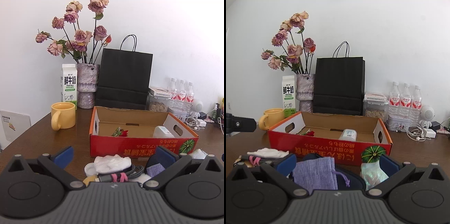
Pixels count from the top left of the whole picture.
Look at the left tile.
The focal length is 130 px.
1. Where along the depth axis is the yellow mug at 63,115, counting from the camera? (in millimetres) Number only.
435
2. Point 215,144 is how far from the camera? (in millimetres) Number only.
427
3. Measure how much further back the white plastic bottle at 162,131 is relative to the white crumpled bag at 112,162. (in millimetres) Number only.
129
4. Looking at this photo, what's the depth of the red open cardboard box at 143,147? (in millimetres) Number only.
322
5. Checking: how far is the red open cardboard box at 143,147 from the white crumpled bag at 112,162? (in millimetres) Number only.
122
6. So how far away from us is the white lid at 89,169 in this picture? (in millimetres) Number only.
263
7. Let me know the depth of point 150,33. (in millimetres) Number only.
631
